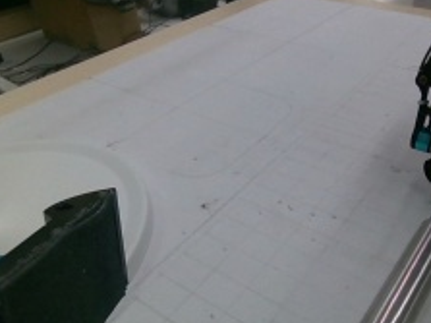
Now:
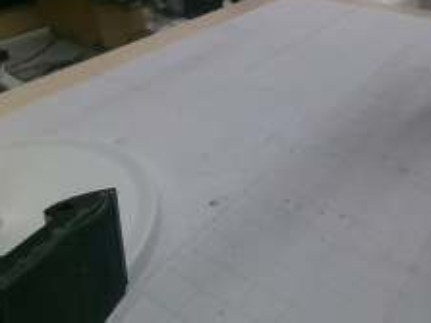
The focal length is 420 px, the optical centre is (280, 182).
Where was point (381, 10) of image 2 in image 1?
[374, 9]
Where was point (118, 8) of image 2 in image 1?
[113, 10]
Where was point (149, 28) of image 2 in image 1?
[144, 29]
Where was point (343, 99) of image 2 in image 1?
[335, 99]
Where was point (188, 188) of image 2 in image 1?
[179, 191]
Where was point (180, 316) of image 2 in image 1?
[171, 321]
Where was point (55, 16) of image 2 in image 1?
[48, 18]
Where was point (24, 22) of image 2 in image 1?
[17, 25]
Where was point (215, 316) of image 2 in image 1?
[206, 320]
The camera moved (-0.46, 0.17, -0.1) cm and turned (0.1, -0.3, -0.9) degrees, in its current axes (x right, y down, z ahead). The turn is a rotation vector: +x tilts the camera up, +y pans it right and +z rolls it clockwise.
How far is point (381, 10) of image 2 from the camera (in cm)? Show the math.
In image 1: (374, 9)
Lens distortion: small
With the camera's turn undone = (374, 9) rotated by (-0.1, 0.3, 0.9) degrees = (379, 11)
Parallax in x = 379 - 381 = -2 px, too small to triangulate
Depth ≈ 64.7 cm
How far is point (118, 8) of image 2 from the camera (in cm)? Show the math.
In image 1: (113, 10)
Lens distortion: small
With the camera's turn undone = (113, 10) rotated by (-0.1, 0.3, 0.9) degrees = (118, 9)
Parallax in y = 9 - 8 = 1 px, too small to triangulate
Depth ≈ 205.5 cm
